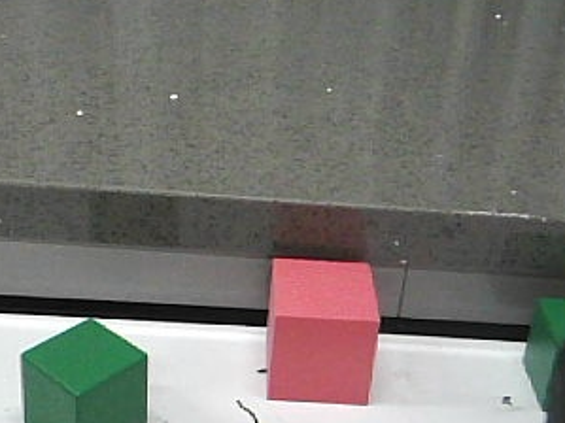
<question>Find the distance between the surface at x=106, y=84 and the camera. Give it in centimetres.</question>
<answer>69.9 centimetres.</answer>
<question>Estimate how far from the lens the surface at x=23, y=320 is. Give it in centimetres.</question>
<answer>59.1 centimetres.</answer>
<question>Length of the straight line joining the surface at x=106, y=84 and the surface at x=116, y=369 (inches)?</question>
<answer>Somewhere around 11.3 inches.</answer>
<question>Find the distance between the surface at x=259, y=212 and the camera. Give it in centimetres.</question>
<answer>Looks like 56.4 centimetres.</answer>
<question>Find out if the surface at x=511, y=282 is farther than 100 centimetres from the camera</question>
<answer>no</answer>
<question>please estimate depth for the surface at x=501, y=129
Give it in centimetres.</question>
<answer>68.2 centimetres, roughly.</answer>
